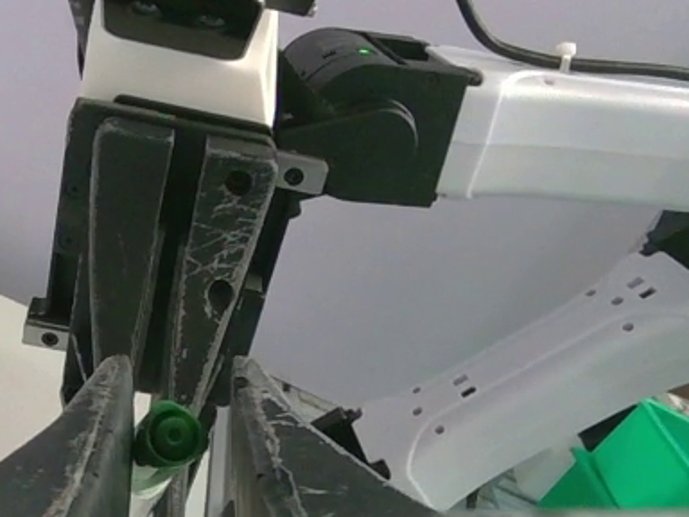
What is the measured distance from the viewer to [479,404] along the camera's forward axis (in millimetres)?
432

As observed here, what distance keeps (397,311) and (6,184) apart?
15.49 inches

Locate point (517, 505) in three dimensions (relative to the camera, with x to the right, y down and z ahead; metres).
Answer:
(0.166, 0.245, 0.803)

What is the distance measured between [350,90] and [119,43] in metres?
0.11

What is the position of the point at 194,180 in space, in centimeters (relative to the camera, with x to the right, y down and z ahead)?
(-4.4, -2.2, 21.9)

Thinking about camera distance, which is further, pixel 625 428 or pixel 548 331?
pixel 625 428

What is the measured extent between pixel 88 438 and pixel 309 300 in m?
0.67

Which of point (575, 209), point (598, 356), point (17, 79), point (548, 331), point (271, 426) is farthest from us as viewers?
point (575, 209)

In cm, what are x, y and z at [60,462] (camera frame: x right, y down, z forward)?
(-3.4, 2.4, 8.7)

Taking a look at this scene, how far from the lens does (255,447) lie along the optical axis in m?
0.10

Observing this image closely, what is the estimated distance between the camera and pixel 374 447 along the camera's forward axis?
0.44 meters

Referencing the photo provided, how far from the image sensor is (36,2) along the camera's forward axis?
61.4 cm

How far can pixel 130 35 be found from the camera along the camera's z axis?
0.21 meters

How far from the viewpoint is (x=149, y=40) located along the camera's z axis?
0.700ft

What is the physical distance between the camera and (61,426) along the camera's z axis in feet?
0.33

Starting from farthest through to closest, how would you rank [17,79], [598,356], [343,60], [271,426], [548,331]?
[17,79]
[548,331]
[598,356]
[343,60]
[271,426]

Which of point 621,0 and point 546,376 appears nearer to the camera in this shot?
point 546,376

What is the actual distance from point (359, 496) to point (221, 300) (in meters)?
0.14

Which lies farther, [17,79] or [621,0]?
[621,0]

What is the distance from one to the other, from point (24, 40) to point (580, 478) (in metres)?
0.66

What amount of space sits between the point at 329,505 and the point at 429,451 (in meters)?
0.36

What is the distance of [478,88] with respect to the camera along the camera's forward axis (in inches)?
12.70

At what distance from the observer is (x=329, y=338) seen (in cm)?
78.0
